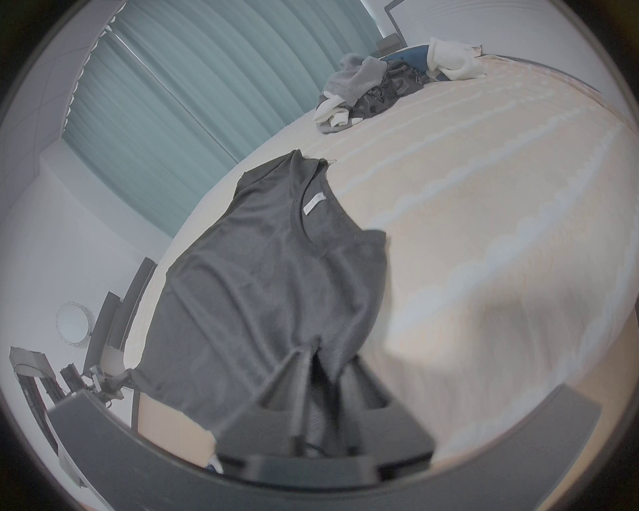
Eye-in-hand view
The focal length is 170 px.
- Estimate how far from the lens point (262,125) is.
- about 48.4 inches
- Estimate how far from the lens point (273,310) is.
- about 6.2 inches
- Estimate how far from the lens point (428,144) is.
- about 6.1 inches
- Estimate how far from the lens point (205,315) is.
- about 8.5 inches
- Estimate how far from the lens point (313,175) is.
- about 9.3 inches
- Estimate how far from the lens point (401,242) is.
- about 4.5 inches
